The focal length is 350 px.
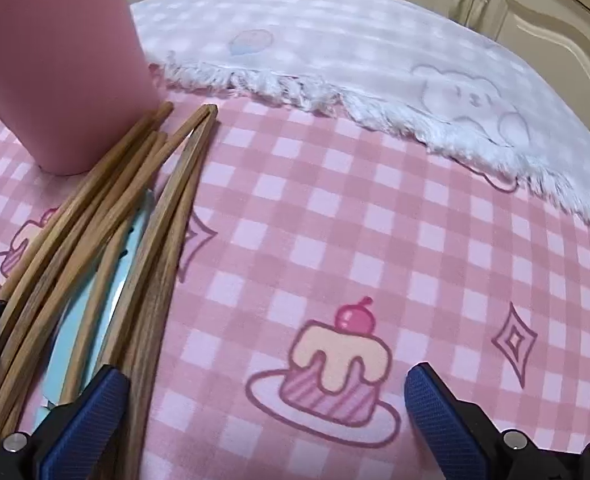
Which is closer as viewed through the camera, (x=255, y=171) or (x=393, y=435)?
(x=393, y=435)

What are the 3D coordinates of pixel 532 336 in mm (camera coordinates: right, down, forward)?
(104, 39, 123)

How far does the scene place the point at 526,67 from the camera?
0.732 feet

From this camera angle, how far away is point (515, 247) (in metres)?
0.143

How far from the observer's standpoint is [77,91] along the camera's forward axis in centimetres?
11.9

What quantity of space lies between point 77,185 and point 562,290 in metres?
0.246

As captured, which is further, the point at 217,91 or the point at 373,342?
the point at 217,91

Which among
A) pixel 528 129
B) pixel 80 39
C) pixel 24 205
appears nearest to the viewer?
pixel 80 39

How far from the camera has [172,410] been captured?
0.348ft

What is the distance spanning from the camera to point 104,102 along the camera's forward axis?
0.134 metres

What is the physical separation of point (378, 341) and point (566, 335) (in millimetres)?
97

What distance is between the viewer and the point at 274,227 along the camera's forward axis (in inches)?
5.59

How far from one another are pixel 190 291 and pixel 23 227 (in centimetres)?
10.2

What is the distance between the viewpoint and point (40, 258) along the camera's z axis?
0.394ft

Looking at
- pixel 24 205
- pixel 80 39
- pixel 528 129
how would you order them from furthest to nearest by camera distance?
1. pixel 528 129
2. pixel 24 205
3. pixel 80 39

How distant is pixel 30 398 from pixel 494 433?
16.2 cm

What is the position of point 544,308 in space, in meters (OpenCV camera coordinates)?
(0.115, 0.028, 0.129)

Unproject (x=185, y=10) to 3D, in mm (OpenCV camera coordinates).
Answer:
(-86, -193, 236)

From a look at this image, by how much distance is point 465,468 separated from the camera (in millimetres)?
68

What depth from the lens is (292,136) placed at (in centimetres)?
16.6

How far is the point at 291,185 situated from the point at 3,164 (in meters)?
0.181

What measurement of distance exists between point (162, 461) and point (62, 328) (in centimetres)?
6.4

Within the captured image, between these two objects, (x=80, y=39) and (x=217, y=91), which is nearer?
(x=80, y=39)
